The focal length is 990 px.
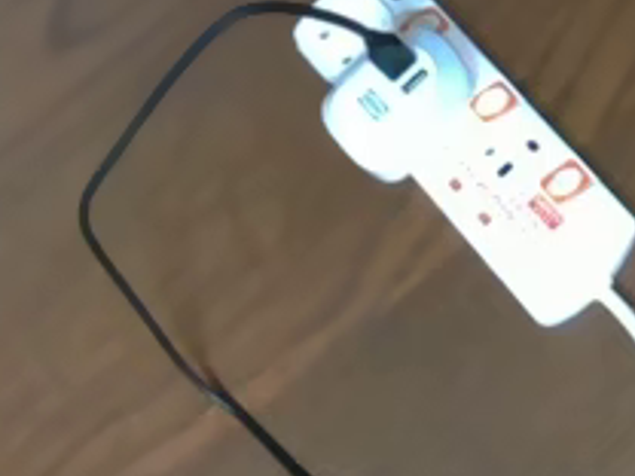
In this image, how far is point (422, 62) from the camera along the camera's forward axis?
0.463 metres

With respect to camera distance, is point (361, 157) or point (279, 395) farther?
point (279, 395)

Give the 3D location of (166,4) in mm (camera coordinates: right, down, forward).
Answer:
(-85, -133, 589)

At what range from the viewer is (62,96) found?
60.3cm

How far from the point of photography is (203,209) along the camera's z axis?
555mm

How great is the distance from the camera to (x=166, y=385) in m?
0.541

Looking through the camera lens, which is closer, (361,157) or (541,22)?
(361,157)

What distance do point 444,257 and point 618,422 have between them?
0.118 m

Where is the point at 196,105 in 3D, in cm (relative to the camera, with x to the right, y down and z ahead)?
(-6.6, -7.3, 56.9)

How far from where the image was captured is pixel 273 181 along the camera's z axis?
21.35 inches

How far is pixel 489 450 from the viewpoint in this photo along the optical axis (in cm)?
47.1

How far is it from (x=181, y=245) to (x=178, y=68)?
0.336ft

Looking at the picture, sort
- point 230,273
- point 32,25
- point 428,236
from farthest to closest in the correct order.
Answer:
point 32,25 > point 230,273 > point 428,236

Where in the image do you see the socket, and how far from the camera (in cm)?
(468, 144), 48.1 cm

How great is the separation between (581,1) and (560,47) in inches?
1.00

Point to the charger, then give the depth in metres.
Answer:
(380, 117), 0.466 metres

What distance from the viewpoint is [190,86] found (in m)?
0.572

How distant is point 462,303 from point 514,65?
4.89 inches

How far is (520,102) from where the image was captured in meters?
0.482
